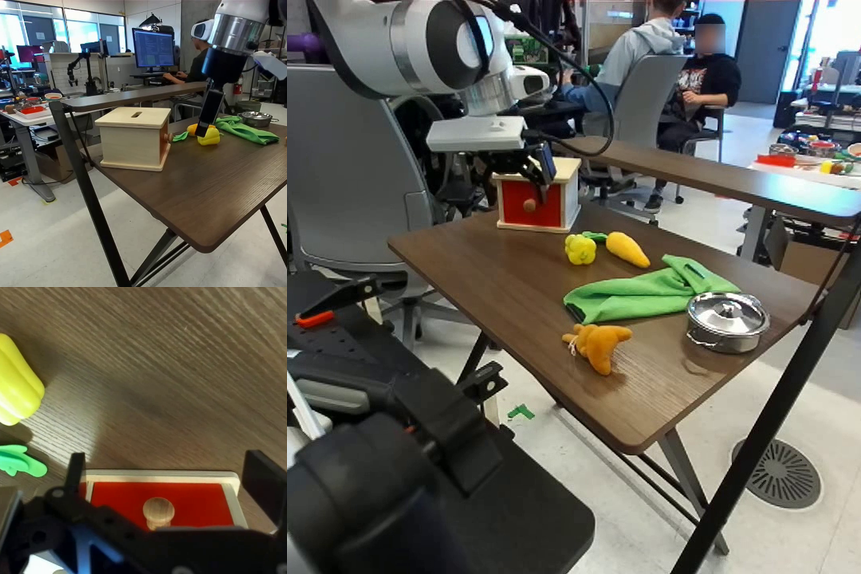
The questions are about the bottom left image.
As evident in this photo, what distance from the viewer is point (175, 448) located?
10.28 inches

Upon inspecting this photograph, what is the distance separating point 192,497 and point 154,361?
0.11 m

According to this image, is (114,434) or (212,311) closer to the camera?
(212,311)

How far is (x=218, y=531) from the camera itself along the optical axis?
0.319 feet

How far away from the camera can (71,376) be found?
22.5cm

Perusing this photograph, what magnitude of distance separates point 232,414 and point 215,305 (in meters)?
0.09

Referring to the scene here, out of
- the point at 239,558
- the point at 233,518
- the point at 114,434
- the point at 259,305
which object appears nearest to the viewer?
the point at 239,558

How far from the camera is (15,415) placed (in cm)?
20.4

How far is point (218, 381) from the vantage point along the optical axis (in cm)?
22.5

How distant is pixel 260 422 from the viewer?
0.799 feet

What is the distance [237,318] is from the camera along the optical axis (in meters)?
0.20

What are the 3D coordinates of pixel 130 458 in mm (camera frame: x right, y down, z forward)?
(-13, 26, 269)

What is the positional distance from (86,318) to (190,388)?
9.2 centimetres

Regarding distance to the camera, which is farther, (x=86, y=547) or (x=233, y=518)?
(x=233, y=518)

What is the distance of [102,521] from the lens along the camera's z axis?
0.09m

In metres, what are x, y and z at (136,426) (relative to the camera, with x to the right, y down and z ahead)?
(-0.007, -0.004, 0.249)

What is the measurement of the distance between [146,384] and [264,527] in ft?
0.66

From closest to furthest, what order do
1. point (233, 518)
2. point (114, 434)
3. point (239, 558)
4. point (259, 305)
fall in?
point (239, 558), point (259, 305), point (233, 518), point (114, 434)

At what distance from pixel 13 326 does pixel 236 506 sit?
0.705 ft

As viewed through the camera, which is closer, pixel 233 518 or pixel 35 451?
pixel 233 518

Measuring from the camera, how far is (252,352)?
0.21m

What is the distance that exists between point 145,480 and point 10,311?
0.17 meters

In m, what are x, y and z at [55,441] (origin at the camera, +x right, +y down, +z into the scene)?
(-0.080, 0.010, 0.261)
